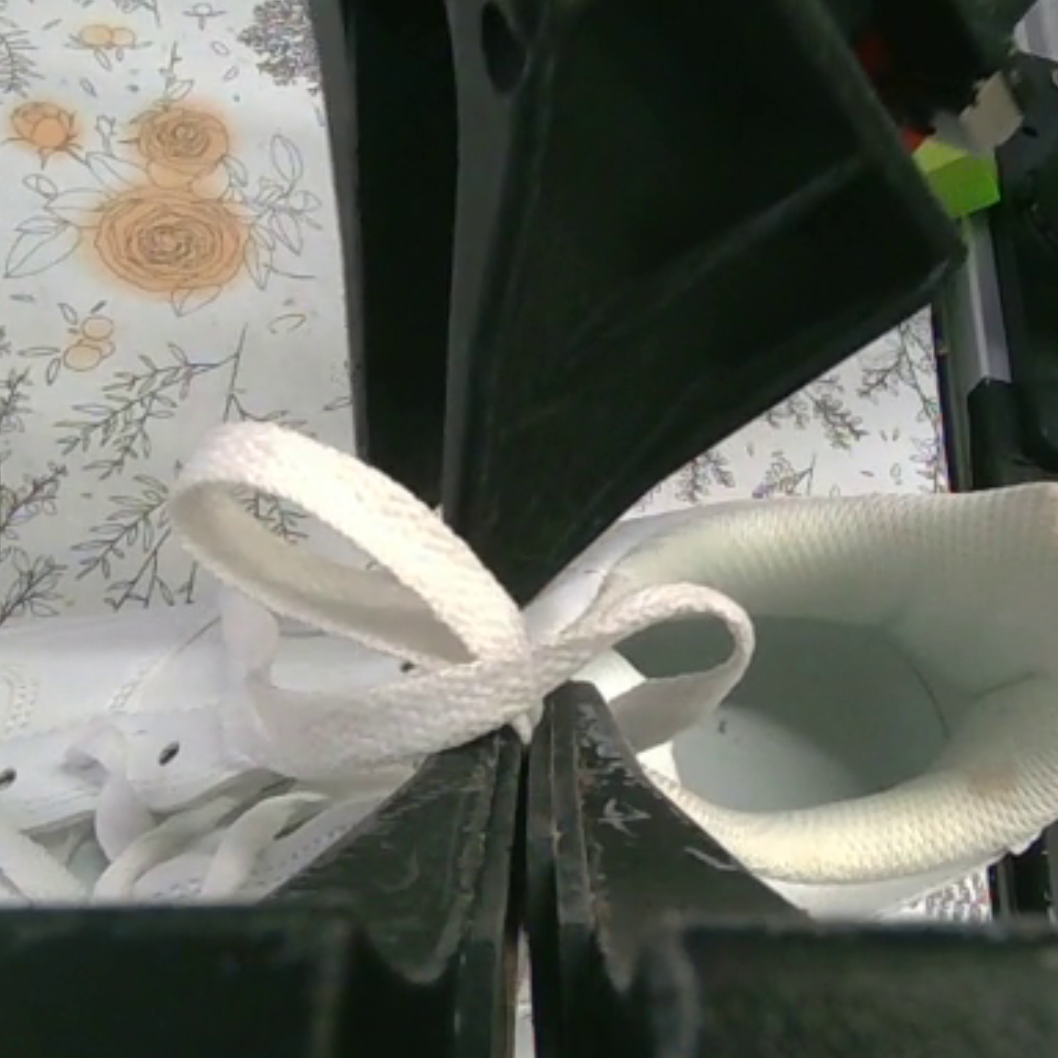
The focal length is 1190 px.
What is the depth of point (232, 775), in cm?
17.1
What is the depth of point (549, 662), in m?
0.126
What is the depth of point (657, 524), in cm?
20.5
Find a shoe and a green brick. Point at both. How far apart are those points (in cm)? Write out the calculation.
Shoe: pixel (962, 681), depth ≈ 21.3 cm
Green brick: pixel (971, 180), depth ≈ 40.3 cm
Difference in the image plane ≈ 16.6 cm
Depth difference = 40.3 - 21.3 = 19.0 cm
Total distance = √(difference in the image plane² + depth difference²) = √(16.6² + 19.0²) = 25.2 cm
